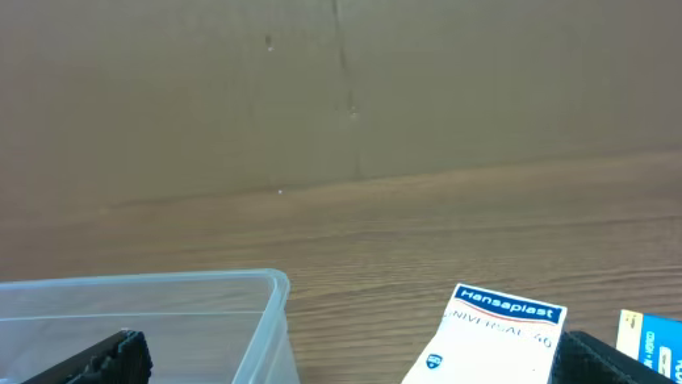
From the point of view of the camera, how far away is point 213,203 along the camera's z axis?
67.3 centimetres

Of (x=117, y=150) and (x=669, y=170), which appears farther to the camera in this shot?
(x=117, y=150)

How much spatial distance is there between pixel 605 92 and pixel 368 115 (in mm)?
310

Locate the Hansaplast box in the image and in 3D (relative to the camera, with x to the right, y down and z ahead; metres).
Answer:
(488, 359), at (0.091, 0.104, 0.261)

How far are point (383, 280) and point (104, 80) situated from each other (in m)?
0.528

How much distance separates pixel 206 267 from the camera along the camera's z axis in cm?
50.1

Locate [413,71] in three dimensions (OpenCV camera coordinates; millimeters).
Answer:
(97, -162, 574)

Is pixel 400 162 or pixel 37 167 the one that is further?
pixel 37 167

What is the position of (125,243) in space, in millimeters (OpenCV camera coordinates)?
(-303, 73, 599)

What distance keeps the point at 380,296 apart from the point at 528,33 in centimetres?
38.2

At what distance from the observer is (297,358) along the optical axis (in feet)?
1.132

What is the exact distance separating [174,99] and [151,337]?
413mm

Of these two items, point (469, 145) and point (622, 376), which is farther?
point (469, 145)

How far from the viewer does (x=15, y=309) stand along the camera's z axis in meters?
0.341

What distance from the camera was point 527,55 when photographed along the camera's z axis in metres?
0.544

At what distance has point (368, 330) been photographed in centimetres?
36.0

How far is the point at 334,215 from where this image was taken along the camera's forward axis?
564 millimetres

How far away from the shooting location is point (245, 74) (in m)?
0.611
